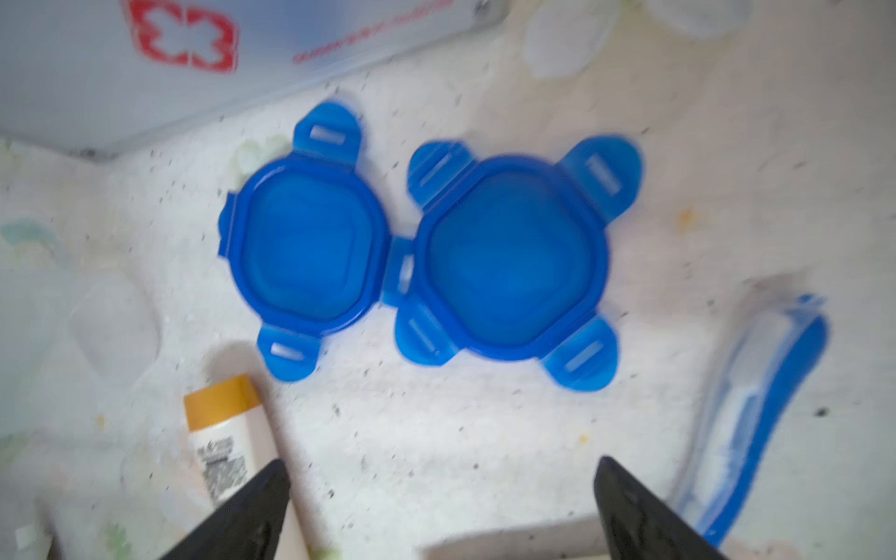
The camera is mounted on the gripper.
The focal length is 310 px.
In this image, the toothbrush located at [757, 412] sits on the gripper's right.
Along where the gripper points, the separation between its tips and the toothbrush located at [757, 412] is 30 mm.
